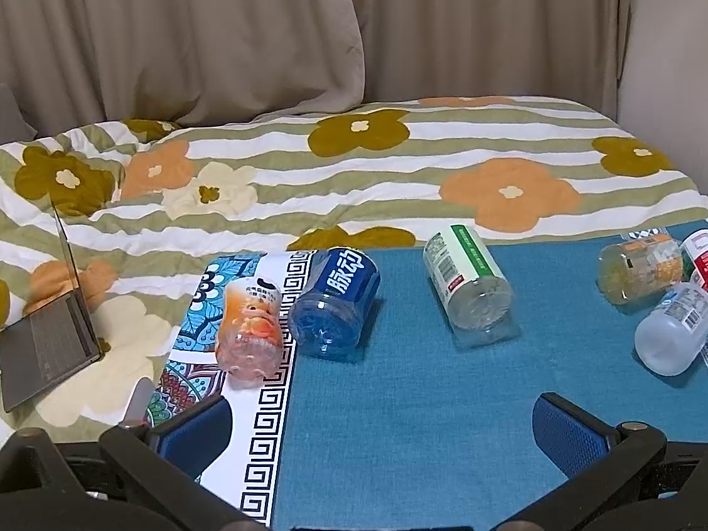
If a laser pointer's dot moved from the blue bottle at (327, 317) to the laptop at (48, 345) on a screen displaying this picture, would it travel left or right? left
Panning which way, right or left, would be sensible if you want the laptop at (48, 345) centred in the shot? left
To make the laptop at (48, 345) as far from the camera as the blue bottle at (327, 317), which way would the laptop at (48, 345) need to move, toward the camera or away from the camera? toward the camera
